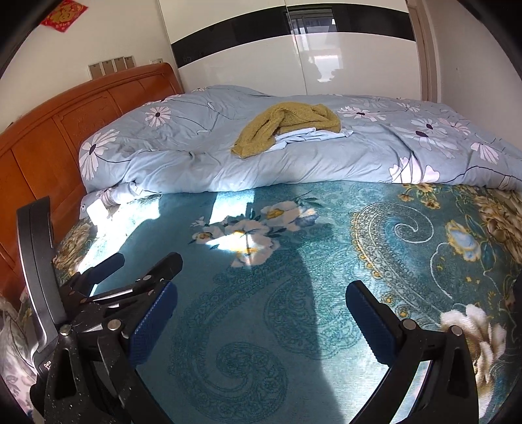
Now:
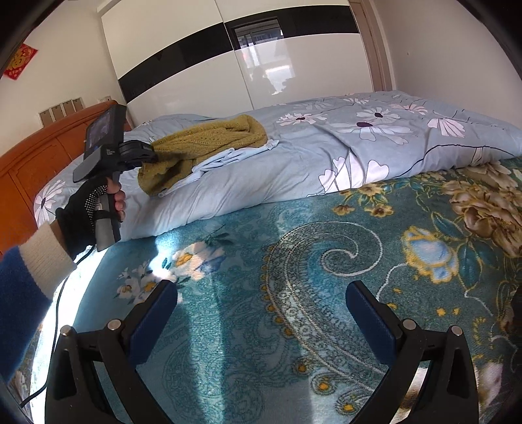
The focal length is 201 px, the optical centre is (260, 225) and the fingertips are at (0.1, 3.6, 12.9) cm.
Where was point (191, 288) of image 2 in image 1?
[288, 237]
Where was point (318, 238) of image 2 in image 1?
[390, 214]
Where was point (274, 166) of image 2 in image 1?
[354, 152]
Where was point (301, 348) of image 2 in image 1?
[387, 286]
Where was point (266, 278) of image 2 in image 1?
[355, 235]
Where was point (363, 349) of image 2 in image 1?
[424, 292]
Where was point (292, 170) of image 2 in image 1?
[368, 158]
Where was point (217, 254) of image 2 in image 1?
[309, 213]
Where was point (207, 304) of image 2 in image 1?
[307, 251]
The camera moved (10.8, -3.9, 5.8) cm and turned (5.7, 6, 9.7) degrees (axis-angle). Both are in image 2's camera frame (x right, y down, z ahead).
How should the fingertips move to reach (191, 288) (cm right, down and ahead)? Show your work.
In image 1: (288, 237)
Lens distortion: too large to triangulate
Depth ≈ 24.6 cm
Right of the camera ≈ -9.2 cm
Down from the camera ≈ 8.4 cm
From the fingertips = (right, down, depth) - fingertips = (-9.2, 8.4, 24.6) - (0.1, 3.6, 12.9) = (-9.3, 4.8, 11.7) cm
Would closing now pinch that exact spot? no
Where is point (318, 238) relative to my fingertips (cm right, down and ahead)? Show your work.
In image 1: (390, 214)
Lens distortion: too large to triangulate
Depth ≈ 24.6 cm
Right of the camera ≈ 7.3 cm
Down from the camera ≈ 1.7 cm
From the fingertips = (right, down, depth) - fingertips = (7.3, 1.7, 24.6) - (0.1, 3.6, 12.9) = (7.2, -1.9, 11.7) cm
Would closing now pinch that exact spot? no
